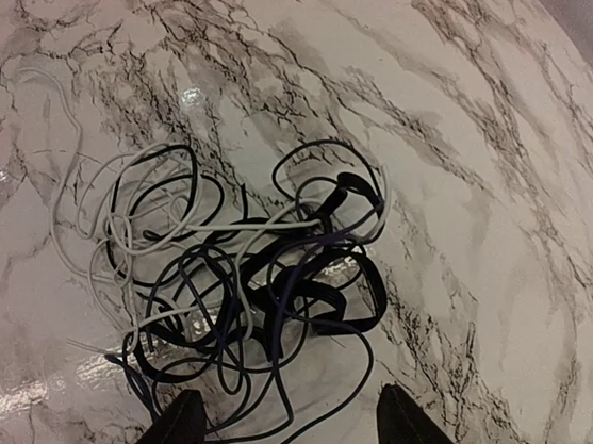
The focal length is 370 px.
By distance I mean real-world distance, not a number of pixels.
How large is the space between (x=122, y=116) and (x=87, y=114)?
2.4cm

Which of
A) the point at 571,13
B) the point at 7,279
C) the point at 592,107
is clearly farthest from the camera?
the point at 571,13

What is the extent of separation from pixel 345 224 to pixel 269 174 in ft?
0.162

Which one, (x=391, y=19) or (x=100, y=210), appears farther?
(x=391, y=19)

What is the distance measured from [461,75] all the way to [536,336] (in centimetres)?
19.8

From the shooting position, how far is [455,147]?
0.744 ft

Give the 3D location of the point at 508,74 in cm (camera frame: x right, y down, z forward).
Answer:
(18.2, -12.7, 26.2)

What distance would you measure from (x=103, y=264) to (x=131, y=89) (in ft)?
0.356

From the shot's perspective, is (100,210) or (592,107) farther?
(592,107)

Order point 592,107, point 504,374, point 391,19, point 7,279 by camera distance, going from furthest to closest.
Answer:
point 592,107 → point 391,19 → point 504,374 → point 7,279

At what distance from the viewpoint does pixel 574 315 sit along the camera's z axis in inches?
8.21

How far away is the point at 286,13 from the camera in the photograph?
9.39 inches

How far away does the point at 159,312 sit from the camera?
0.170 m

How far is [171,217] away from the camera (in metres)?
0.185

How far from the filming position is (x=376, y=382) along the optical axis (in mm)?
177

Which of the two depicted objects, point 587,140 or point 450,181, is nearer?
point 450,181

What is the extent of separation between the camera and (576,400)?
7.51 inches

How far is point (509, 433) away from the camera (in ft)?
0.584

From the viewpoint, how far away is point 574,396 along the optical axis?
7.53 inches

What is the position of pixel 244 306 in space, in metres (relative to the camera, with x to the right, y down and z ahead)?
(-0.024, 0.039, 0.168)

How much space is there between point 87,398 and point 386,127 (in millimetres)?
232

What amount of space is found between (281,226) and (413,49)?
0.572 ft

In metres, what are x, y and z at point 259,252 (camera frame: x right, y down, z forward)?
(-0.019, 0.016, 0.185)
